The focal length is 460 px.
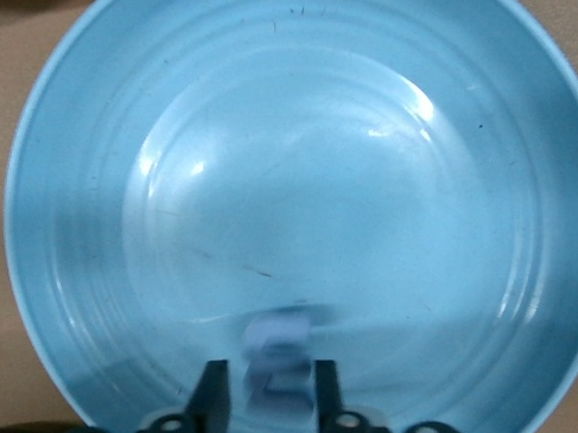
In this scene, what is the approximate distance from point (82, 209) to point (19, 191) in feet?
0.069

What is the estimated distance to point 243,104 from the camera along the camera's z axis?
0.166 metres

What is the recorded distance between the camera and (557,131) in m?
0.143

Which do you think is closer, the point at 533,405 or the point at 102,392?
the point at 533,405

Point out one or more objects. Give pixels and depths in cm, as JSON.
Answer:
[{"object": "small blue letter", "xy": [278, 360], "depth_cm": 16.8}, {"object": "blue plate", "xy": [310, 171], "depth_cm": 16.6}]

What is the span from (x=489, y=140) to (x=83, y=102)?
14.1cm

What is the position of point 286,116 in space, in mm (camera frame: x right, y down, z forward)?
(-1, -36, 165)

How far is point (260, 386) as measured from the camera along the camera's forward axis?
0.549 ft

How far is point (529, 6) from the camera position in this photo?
0.155 metres

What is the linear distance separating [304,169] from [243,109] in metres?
0.030

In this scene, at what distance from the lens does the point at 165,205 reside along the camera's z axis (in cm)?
17.5

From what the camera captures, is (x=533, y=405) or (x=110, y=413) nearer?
(x=533, y=405)

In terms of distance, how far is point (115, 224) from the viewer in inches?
6.89

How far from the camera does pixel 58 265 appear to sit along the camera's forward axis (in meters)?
0.171

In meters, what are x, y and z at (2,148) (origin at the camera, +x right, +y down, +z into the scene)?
(-0.115, -0.027, 0.186)

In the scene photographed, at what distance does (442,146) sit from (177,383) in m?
0.134

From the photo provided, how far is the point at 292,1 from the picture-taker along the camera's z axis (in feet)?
0.498
